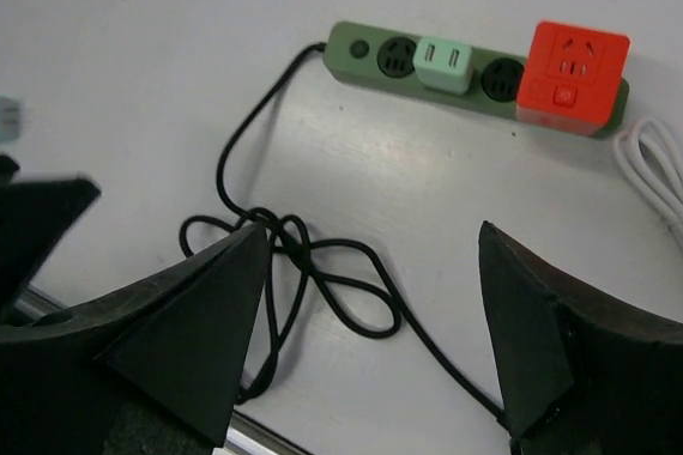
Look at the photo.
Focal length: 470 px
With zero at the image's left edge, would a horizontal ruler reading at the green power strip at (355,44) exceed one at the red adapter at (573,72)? No
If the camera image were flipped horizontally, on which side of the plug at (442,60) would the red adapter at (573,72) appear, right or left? Left
